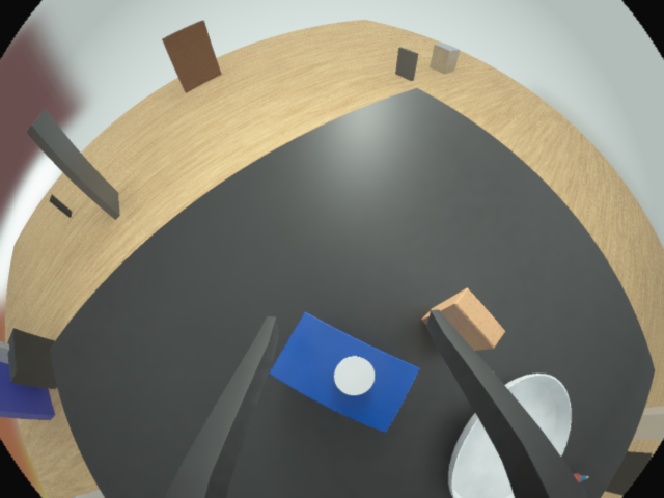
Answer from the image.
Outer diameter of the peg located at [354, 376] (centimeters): 2.1 cm
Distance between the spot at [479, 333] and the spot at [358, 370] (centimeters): 7.2 cm
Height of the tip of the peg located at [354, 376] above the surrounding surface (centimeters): 0.6 cm
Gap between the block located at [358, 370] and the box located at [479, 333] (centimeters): 3.7 cm
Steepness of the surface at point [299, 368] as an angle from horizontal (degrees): 0°
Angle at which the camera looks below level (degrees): 65°
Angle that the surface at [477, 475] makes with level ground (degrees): 0°
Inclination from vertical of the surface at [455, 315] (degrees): 0°
